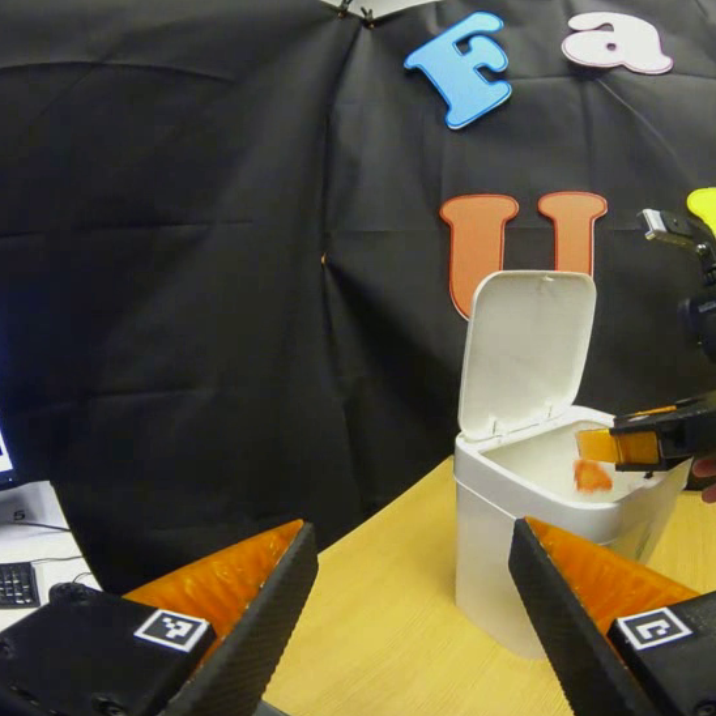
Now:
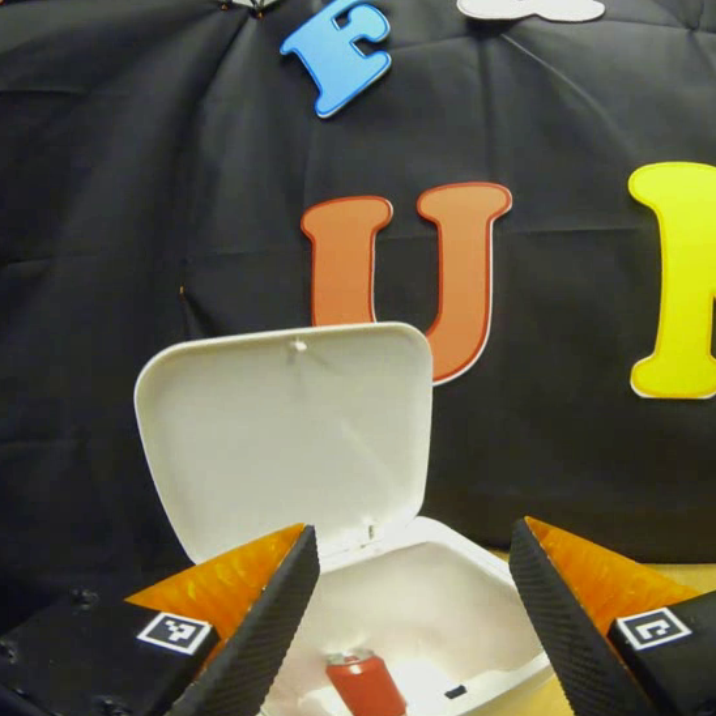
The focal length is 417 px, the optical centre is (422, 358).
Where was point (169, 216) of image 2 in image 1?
[312, 196]
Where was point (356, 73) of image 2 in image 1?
[481, 96]
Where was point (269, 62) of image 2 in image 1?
[392, 72]
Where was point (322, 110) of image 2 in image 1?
[452, 122]
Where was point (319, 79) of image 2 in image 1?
[447, 95]
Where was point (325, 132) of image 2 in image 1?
[456, 140]
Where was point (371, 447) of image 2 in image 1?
[559, 352]
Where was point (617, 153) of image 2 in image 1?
[680, 179]
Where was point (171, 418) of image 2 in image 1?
[483, 319]
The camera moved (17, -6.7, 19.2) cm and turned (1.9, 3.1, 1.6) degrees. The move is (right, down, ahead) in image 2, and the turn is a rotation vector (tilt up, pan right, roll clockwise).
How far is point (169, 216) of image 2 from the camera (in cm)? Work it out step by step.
In image 1: (312, 196)
Lens distortion: too large to triangulate
Depth by eye ≈ 61.9 cm
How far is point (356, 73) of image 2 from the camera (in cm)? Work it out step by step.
In image 1: (481, 96)
Lens distortion: too large to triangulate
Depth by eye ≈ 52.7 cm
